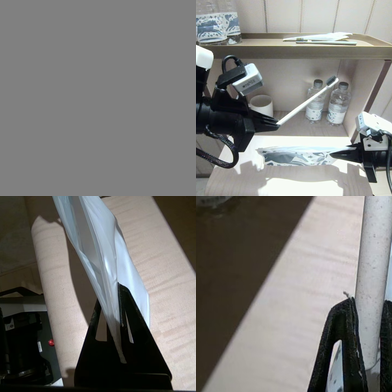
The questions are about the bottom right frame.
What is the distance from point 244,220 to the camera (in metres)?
0.392

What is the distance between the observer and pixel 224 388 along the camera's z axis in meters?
0.317

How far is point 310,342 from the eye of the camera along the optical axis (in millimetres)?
323

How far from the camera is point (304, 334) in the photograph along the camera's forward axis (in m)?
0.327

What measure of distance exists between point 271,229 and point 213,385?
169 mm

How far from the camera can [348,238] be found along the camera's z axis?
1.191ft

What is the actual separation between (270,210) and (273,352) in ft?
0.519

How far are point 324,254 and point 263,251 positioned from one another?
2.51 inches

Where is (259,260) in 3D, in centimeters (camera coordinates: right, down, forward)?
(-3.2, -3.3, 36.8)

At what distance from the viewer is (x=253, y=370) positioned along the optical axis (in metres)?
0.320

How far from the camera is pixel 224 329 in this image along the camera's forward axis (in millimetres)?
341

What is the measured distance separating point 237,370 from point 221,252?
0.414 feet

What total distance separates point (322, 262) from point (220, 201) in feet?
0.389

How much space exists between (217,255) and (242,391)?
0.473 feet

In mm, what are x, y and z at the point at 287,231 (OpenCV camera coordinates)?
(-4, -65, 378)

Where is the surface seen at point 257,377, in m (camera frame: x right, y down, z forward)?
(-0.031, 0.075, 0.317)

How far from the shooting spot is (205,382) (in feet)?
1.057

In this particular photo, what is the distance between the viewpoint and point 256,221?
1.275 ft
